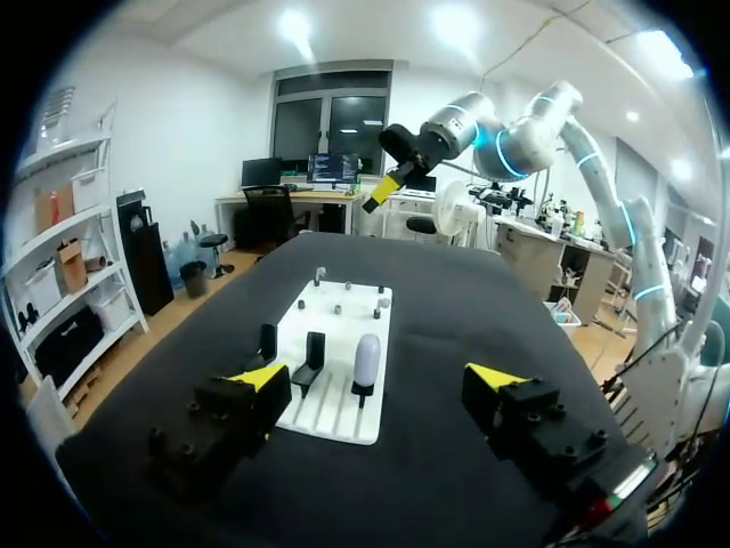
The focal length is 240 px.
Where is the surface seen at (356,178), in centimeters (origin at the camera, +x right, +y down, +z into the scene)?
(-20.7, -107.9, 241.6)

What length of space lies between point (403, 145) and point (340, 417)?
1.247 ft

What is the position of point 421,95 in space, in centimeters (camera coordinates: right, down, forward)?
(54.8, -220.5, 222.3)

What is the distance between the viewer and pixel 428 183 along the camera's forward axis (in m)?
2.531

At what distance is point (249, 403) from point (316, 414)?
155 mm

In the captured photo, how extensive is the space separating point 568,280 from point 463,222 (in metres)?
1.072

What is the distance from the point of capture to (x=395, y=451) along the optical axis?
172 millimetres

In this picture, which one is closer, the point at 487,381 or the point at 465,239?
the point at 487,381

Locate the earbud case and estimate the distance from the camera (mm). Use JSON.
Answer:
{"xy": [365, 357], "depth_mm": 214}

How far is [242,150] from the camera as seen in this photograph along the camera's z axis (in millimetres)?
2418

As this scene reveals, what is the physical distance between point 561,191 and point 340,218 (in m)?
2.715

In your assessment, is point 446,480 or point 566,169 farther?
point 566,169

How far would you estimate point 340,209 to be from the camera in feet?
7.506

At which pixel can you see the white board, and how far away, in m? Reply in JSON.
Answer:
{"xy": [348, 331], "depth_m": 0.322}

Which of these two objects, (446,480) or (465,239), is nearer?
(446,480)

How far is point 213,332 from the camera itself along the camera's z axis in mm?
291

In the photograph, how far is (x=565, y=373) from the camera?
0.246m

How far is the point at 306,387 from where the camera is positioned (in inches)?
8.49

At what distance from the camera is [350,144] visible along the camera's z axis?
2.736m
